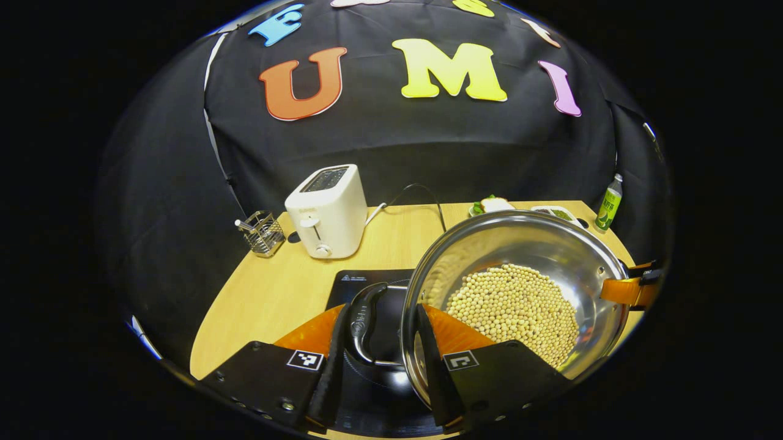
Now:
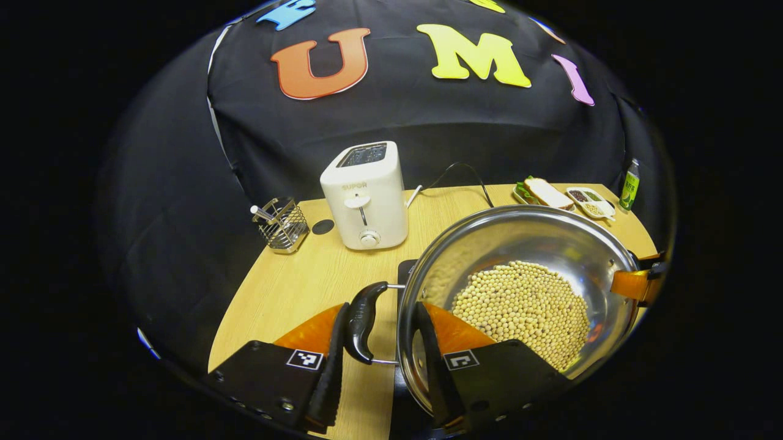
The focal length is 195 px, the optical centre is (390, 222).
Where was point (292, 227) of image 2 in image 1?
[271, 235]
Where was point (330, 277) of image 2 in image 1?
[293, 278]
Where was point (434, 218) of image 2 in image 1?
[389, 234]
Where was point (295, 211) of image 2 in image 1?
[274, 222]
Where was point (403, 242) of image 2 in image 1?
[353, 254]
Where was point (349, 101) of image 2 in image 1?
[325, 122]
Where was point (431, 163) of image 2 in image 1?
[397, 182]
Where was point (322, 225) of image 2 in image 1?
[295, 235]
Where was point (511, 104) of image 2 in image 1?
[482, 120]
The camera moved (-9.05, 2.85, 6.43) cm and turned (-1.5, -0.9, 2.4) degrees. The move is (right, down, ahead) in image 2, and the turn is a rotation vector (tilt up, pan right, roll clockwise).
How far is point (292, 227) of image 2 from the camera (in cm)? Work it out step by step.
In image 1: (271, 235)
Lens distortion: too large to triangulate
Estimated depth ≈ 35.0 cm
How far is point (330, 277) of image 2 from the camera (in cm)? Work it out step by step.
In image 1: (293, 278)
Lens distortion: too large to triangulate
Estimated depth ≈ 29.5 cm
